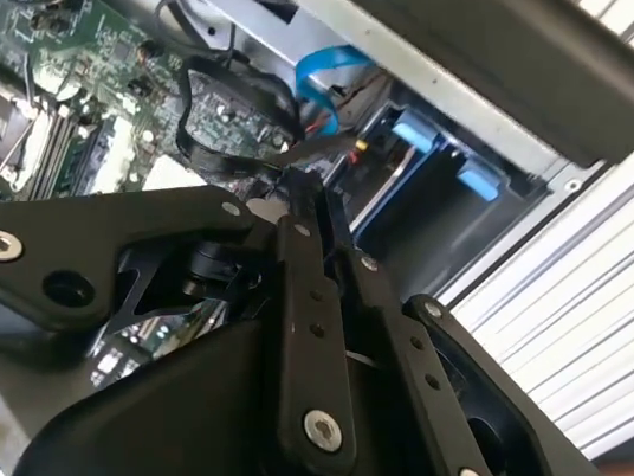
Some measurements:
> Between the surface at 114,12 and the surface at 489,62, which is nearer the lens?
the surface at 489,62
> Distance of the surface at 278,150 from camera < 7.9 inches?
no
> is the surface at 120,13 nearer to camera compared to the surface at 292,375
no
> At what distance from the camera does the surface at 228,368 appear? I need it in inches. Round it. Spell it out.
three inches
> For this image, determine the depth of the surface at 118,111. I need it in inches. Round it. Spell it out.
fourteen inches
